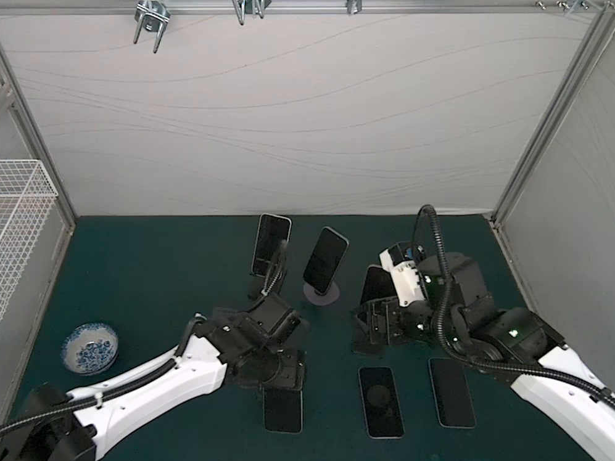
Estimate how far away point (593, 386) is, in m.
0.465
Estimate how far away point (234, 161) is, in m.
1.157
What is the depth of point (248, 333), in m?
0.640
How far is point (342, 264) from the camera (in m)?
0.976
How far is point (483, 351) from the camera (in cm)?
50.7
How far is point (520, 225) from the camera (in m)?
1.206
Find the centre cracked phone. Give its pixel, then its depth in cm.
(383, 413), 88.6 cm
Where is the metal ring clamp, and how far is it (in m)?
(354, 3), 0.800 m
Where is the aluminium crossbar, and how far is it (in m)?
(551, 0), 0.817 m
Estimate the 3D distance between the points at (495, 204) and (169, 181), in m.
0.901
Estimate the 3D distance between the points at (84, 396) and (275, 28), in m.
0.743
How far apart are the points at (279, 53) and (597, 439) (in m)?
0.819
